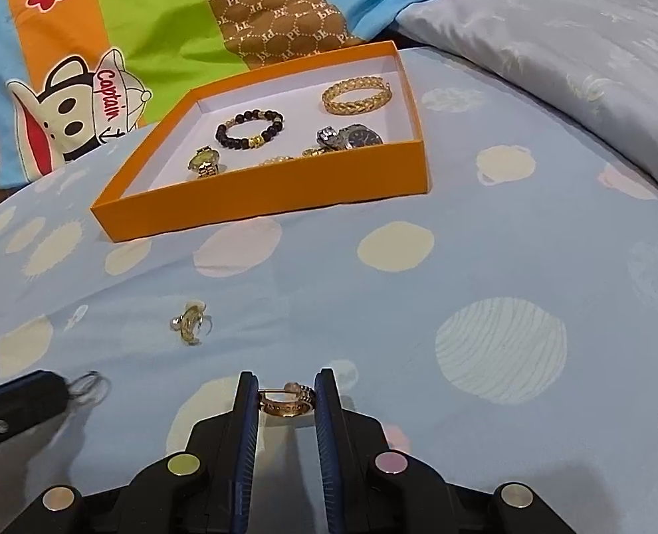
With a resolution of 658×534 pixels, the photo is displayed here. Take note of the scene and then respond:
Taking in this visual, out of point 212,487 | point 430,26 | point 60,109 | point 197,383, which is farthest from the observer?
point 60,109

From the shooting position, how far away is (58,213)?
32.3 cm

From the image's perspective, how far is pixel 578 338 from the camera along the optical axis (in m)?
0.130

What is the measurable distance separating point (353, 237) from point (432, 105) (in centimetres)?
15.0

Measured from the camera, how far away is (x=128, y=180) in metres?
0.273

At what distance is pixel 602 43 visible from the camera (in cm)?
24.7

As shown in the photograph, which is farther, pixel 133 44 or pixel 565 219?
pixel 133 44

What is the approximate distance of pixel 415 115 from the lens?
21.5 centimetres

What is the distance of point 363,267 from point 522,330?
7.4 cm

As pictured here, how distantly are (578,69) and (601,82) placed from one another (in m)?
0.026

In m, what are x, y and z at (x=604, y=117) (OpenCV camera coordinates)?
(0.165, -0.089, 0.192)

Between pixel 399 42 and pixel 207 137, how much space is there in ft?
0.882

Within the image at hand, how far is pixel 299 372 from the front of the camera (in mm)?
150

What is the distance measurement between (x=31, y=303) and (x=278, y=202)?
0.613ft

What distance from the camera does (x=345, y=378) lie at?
0.470 ft

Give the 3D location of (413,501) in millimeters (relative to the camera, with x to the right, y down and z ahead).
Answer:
(16, 42, 65)

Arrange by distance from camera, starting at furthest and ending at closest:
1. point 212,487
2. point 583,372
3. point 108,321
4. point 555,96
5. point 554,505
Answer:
1. point 555,96
2. point 108,321
3. point 583,372
4. point 554,505
5. point 212,487

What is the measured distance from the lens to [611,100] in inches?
7.31

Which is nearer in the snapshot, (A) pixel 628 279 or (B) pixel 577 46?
(A) pixel 628 279

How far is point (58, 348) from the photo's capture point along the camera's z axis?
0.190 meters

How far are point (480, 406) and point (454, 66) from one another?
12.66 inches

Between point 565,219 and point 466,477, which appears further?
point 565,219

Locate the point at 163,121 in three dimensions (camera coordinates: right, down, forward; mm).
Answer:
(-142, -129, 324)
